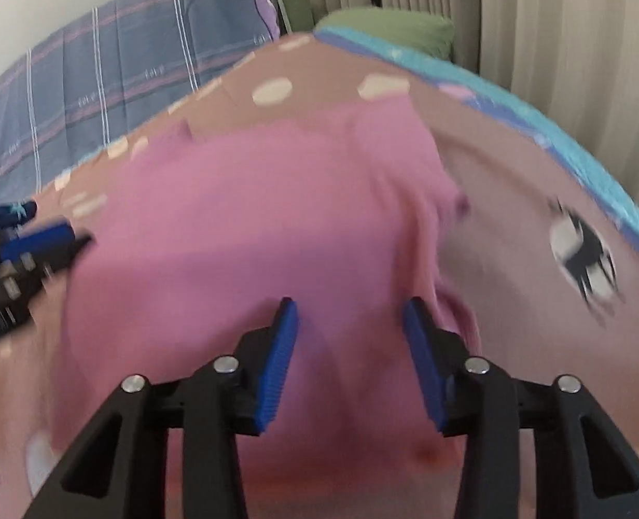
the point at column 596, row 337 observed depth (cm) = 14
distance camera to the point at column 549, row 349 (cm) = 14
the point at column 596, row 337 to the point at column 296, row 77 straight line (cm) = 52
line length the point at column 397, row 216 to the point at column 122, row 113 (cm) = 98
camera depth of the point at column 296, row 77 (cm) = 46
